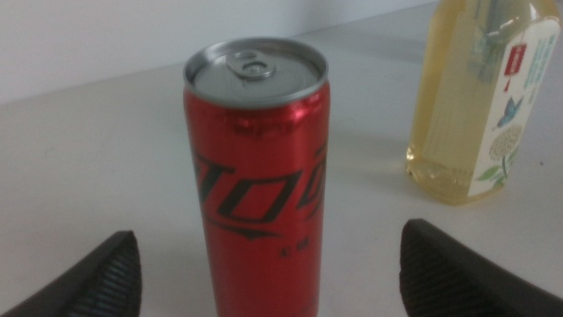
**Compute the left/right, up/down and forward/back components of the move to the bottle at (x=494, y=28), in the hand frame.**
Right by 12.4 cm, up by 4.3 cm and forward by 14.2 cm.

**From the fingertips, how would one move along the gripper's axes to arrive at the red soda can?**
Left by 0.6 cm, up by 3.6 cm and forward by 3.6 cm.

